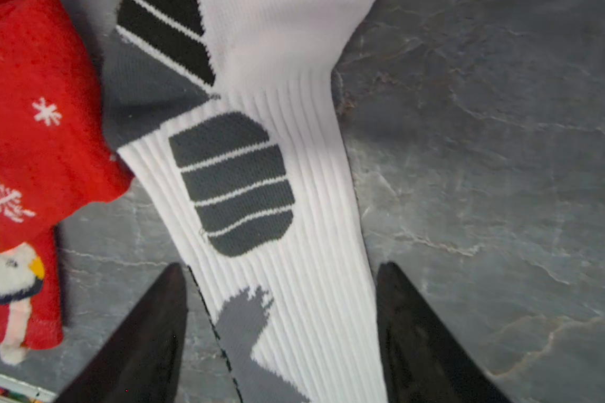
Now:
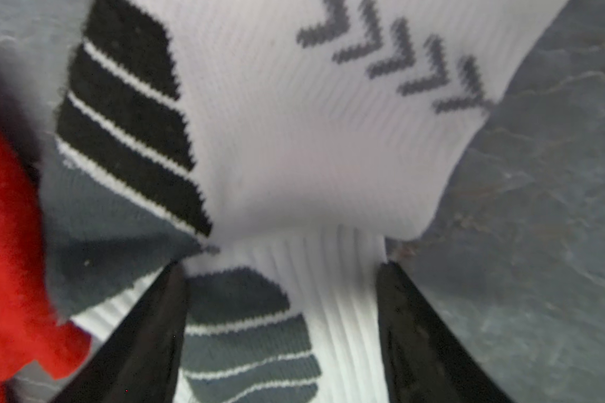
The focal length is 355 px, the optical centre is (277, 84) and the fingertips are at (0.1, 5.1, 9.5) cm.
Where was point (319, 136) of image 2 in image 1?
[281, 12]
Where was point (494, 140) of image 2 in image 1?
[395, 15]
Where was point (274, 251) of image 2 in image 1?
[256, 100]
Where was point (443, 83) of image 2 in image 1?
out of view
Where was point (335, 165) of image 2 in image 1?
[292, 31]
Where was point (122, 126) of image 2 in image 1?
[159, 8]
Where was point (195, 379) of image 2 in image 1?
[204, 206]
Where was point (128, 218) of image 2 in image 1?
[160, 77]
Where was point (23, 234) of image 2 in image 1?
[91, 94]
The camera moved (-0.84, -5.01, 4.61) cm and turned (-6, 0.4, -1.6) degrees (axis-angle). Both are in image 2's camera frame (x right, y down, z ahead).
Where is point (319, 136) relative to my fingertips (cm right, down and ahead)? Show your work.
In image 1: (281, 12)
Lens distortion: small
Corrected for the turn = (281, 12) rotated by (6, -0.4, 1.6) degrees = (281, -28)
Shift in y = -28 − 136 = -164 px
Pixels from centre = -28 − 84 = -112 px
Depth = (focal length × move down − pixels from centre × move ahead) ÷ shift = (355 × (-5.01) − (-112) × 4.61) ÷ (-164) = (-1778.55 − (-516.32)) ÷ (-164) = -1262.23 ÷ (-164) = 7.7 cm
Right of the camera = (x − centre x) × depth ÷ focal length = (319 − 277) × 7.7 ÷ 355 = 0.9 cm
Down from the camera = (y − centre y) × depth ÷ focal length = (136 − 84) × 7.7 ÷ 355 = 1.1 cm
Offset = (right, down, depth) − fingertips = (0.9, 1.1, 7.7) − (0.1, 5.1, 9.5) = (0.8, -4.0, -1.8) cm
Would the fingertips close on that exact spot? no
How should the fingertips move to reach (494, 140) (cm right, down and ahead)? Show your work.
In image 1: (395, 15)
Lens distortion: small
Corrected for the turn = (395, 15) rotated by (6, -0.4, 1.6) degrees = (398, -21)
Shift in y = -21 − 140 = -161 px
Pixels from centre = -21 − 84 = -105 px
Depth = (focal length × move down − pixels from centre × move ahead) ÷ shift = (355 × (-5.01) − (-105) × 4.61) ÷ (-161) = (-1778.55 − (-484.05)) ÷ (-161) = -1294.5 ÷ (-161) = 8.0 cm
Right of the camera = (x − centre x) × depth ÷ focal length = (494 − 277) × 8.0 ÷ 355 = 4.9 cm
Down from the camera = (y − centre y) × depth ÷ focal length = (140 − 84) × 8.0 ÷ 355 = 1.3 cm
Offset = (right, down, depth) − fingertips = (4.9, 1.3, 8.0) − (0.1, 5.1, 9.5) = (4.8, -3.8, -1.5) cm
Would the fingertips close on that exact spot? no
